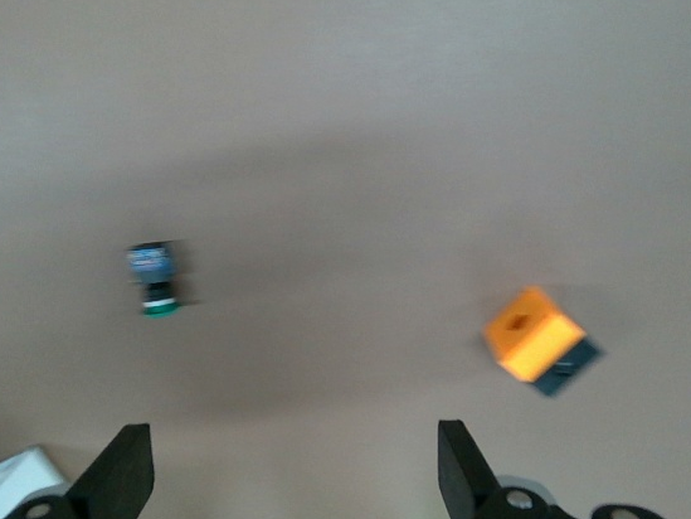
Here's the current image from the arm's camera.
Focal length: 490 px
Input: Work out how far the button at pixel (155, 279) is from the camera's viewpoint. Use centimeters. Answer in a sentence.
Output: The depth at the button at pixel (155, 279) is 50.7 cm.
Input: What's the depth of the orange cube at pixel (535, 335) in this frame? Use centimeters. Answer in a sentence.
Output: The orange cube at pixel (535, 335) sits 46.8 cm from the camera.
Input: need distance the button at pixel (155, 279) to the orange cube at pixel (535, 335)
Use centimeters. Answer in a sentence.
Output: As the crow flies, the button at pixel (155, 279) to the orange cube at pixel (535, 335) is 38.6 cm.
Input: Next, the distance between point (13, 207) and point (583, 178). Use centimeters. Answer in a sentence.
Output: The vector from point (13, 207) to point (583, 178) has a length of 59.9 cm.
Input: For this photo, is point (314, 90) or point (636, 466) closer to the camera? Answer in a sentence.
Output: Of point (314, 90) and point (636, 466), the camera is closer to point (314, 90).
